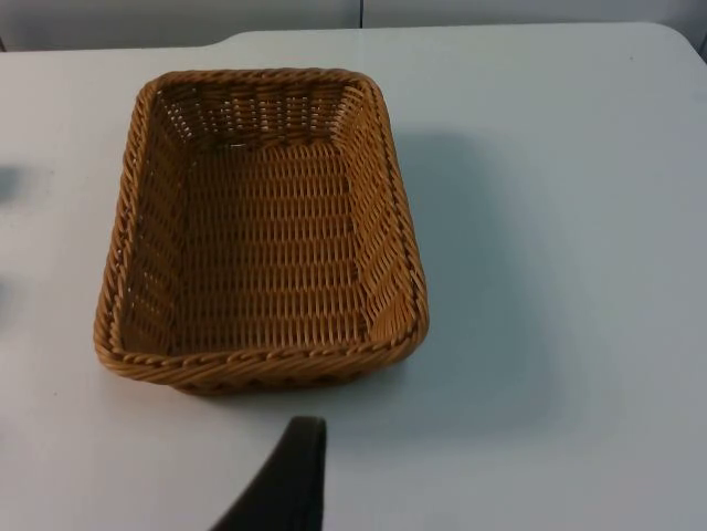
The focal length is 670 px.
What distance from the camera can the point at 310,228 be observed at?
20.85 inches

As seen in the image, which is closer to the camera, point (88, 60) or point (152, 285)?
point (152, 285)

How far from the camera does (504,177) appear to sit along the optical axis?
22.93 inches

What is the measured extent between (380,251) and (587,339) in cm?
15.6

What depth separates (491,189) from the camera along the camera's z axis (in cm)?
57.2

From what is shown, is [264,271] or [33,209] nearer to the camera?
[264,271]

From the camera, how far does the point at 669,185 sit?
576mm

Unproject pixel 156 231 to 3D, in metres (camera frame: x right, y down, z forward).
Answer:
(-0.138, -0.037, 0.475)

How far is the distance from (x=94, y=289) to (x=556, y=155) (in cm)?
40.3

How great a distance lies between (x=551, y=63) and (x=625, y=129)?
12.1cm

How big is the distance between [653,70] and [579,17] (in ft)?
0.482

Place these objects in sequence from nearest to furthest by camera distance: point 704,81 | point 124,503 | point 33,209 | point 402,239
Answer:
1. point 124,503
2. point 402,239
3. point 33,209
4. point 704,81

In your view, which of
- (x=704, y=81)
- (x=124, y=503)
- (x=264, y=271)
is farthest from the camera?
(x=704, y=81)

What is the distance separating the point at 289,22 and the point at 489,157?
1.074 feet

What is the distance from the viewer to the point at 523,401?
43.8 centimetres

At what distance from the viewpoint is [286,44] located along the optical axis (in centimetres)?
71.8

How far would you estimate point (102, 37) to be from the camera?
77.5cm

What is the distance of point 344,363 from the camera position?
387 mm

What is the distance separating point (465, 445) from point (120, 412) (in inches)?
8.60

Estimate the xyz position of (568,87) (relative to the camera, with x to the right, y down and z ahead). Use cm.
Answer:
(21.4, -19.5, 67.1)

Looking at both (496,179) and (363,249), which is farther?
(496,179)

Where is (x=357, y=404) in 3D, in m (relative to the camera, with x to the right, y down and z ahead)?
(0.003, 0.077, 0.436)

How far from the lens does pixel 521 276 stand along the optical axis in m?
0.509
